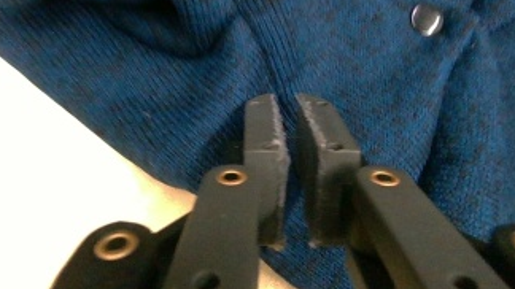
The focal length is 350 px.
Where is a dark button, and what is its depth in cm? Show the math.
Location: (425, 16)
Edges: (410, 20), (442, 20)
Apparent span = 442 - 410 = 32 px
Actual span: about 1.1 cm
Distance = focal length * actual span / apparent span = 350 * 1.1 / 32 = 12.0 cm
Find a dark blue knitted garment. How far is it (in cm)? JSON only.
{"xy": [167, 13], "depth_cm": 9.4}
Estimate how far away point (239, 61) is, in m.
0.094
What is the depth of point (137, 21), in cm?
9.5
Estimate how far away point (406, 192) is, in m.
0.063
